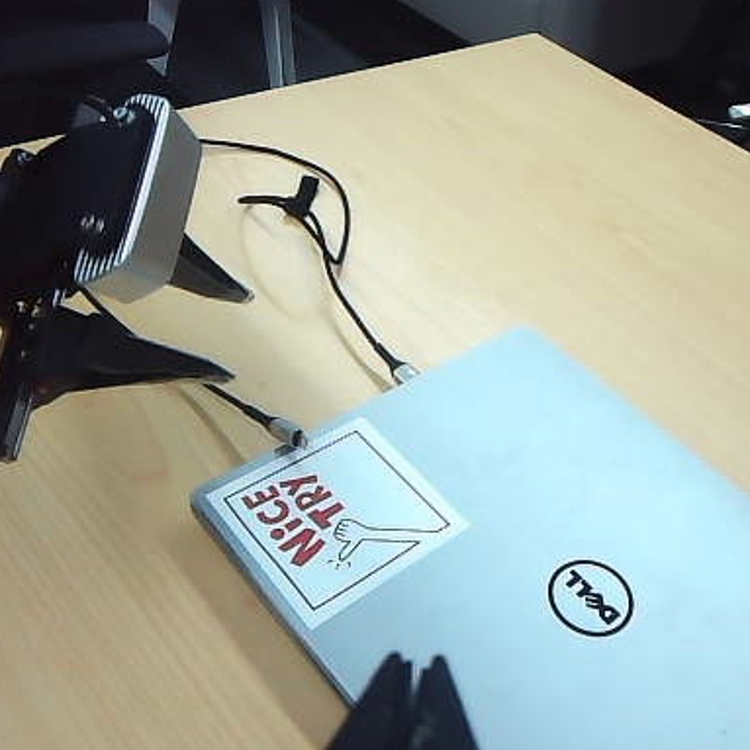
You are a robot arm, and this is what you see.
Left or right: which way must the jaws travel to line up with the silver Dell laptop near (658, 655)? Right
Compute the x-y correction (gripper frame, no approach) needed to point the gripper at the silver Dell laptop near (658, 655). Right: 0.074 m / down: 0.242 m
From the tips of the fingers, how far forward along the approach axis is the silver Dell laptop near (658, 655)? 0.206 m
